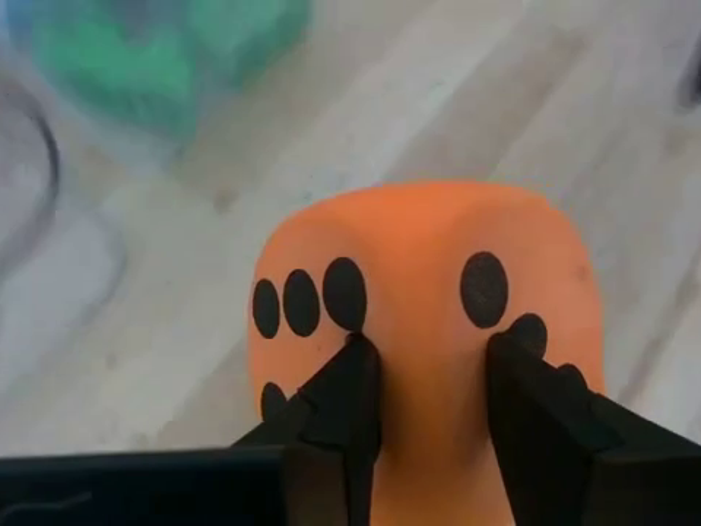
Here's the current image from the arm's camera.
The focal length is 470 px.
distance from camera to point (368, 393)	79 mm.
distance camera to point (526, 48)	296 mm.
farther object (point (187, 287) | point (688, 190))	Point (688, 190).
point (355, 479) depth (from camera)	70 mm.
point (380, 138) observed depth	266 mm.
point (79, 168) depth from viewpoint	236 mm.
